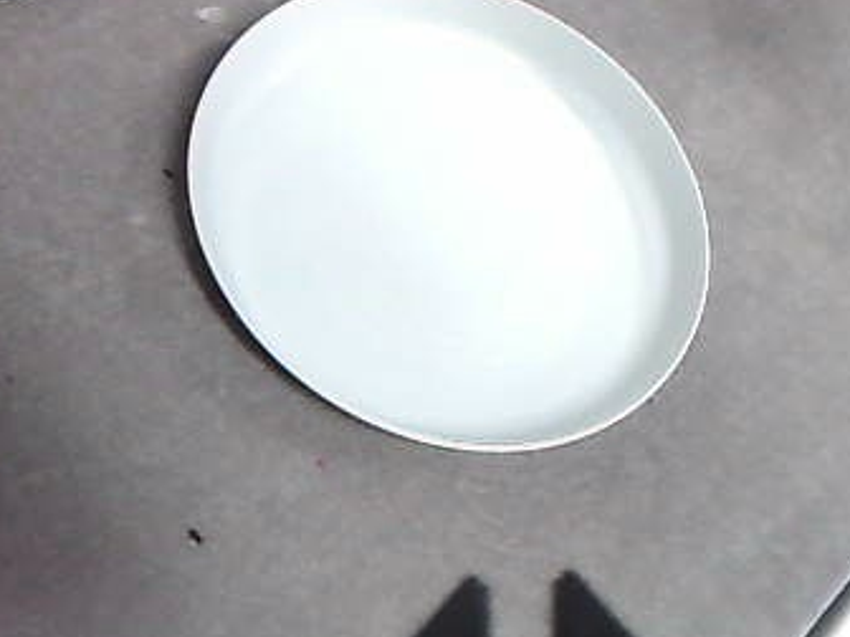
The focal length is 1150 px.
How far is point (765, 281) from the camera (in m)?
0.454
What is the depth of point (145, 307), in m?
0.359
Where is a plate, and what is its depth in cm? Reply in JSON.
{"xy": [449, 216], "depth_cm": 41.0}
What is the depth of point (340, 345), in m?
0.373
